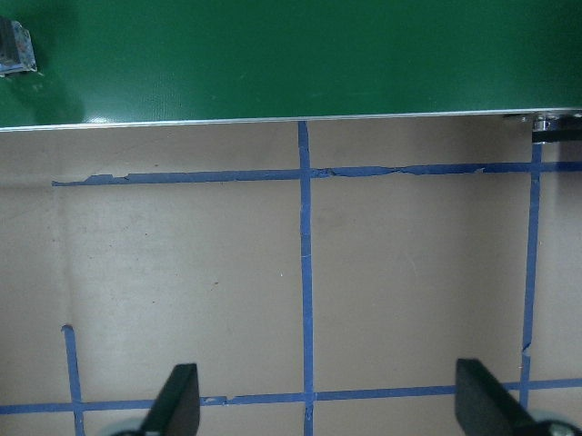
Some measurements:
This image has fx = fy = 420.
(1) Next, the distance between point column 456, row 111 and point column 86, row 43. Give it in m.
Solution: 0.302 m
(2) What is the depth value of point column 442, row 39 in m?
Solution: 0.343 m
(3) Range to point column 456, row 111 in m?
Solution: 0.347 m
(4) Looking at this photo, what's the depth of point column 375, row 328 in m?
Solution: 0.450 m
